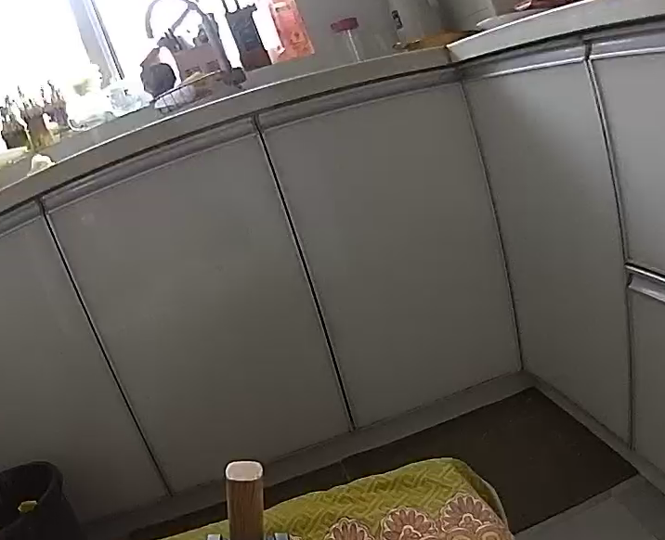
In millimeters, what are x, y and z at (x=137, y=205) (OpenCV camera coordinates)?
(-332, -123, 962)

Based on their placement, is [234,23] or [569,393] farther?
[234,23]

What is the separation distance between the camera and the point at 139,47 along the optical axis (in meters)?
1.52

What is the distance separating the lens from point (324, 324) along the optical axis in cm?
108.7

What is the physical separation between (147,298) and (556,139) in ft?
2.45

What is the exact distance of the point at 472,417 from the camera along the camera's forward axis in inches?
48.36

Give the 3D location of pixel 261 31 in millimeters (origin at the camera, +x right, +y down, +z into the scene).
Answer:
(-172, -684, 1512)

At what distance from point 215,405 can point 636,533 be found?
80.5 centimetres

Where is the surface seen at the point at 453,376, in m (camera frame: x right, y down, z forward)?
(0.260, 0.216, 1.186)

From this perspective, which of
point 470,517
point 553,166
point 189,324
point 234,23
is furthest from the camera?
point 234,23

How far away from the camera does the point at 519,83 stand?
88.5 centimetres

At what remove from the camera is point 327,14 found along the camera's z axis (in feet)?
4.94

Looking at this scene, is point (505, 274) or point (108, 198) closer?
point (108, 198)

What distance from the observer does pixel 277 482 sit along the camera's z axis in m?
1.12

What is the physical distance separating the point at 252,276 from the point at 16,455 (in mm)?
595

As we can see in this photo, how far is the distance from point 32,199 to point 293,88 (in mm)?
493

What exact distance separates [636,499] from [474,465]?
1.122 feet

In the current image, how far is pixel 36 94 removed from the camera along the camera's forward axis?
1433mm

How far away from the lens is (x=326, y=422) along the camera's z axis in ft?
3.71

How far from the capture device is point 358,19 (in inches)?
59.24

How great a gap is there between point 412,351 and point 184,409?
470 mm

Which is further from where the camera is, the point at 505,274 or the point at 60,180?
the point at 505,274

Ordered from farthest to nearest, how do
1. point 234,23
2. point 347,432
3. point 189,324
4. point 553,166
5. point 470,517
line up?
point 234,23, point 347,432, point 189,324, point 553,166, point 470,517
